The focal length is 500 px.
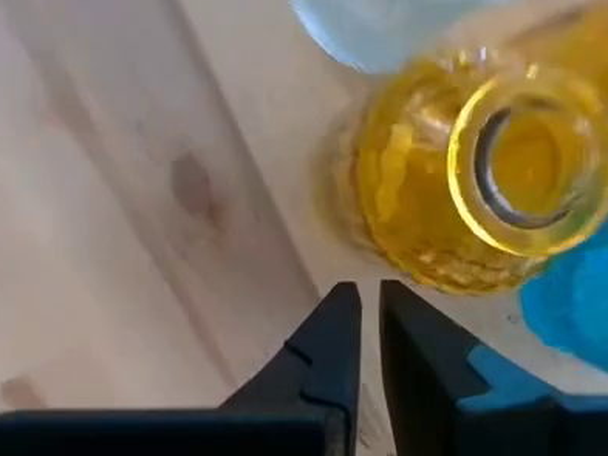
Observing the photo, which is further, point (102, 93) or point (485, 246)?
point (102, 93)

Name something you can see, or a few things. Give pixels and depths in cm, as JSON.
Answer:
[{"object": "amber vase", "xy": [497, 170], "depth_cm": 9.5}]

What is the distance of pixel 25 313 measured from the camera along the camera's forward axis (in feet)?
0.70

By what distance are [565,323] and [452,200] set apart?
0.378 feet

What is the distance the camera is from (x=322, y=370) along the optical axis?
6.7cm

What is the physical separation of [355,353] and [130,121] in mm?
175

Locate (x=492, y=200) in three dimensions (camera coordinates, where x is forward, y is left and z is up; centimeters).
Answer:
(9.4, -3.6, 0.5)

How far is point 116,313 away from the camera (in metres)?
0.22

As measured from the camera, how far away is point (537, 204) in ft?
0.31

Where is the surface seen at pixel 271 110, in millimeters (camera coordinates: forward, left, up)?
(180, 11, 42)

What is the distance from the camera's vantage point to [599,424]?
35 millimetres

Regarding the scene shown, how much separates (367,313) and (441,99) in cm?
4.6

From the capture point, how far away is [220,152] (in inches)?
8.74

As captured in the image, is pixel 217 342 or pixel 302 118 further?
pixel 217 342

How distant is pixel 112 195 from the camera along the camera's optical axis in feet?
0.71

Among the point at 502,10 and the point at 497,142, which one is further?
the point at 502,10

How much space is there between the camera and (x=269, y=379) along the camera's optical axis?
0.07 m

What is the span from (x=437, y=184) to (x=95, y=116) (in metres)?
0.17
